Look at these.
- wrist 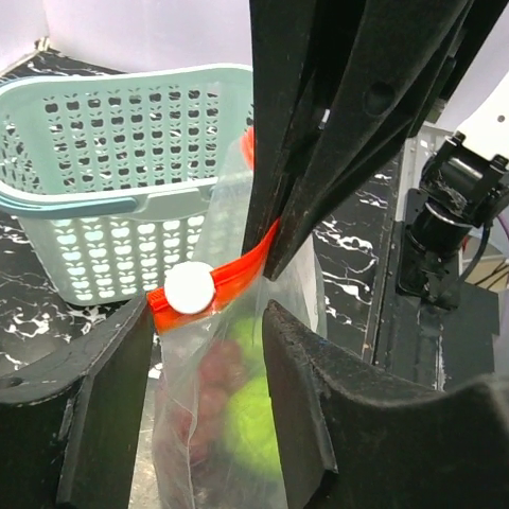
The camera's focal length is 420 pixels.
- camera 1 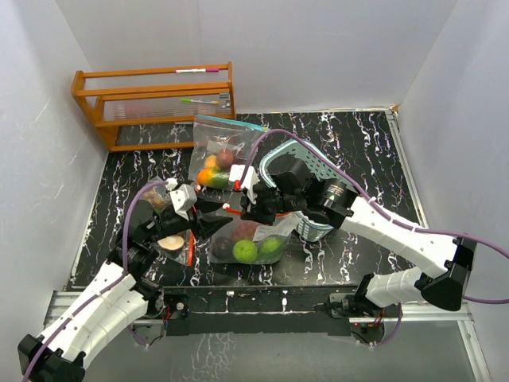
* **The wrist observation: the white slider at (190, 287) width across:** 0.015 metres.
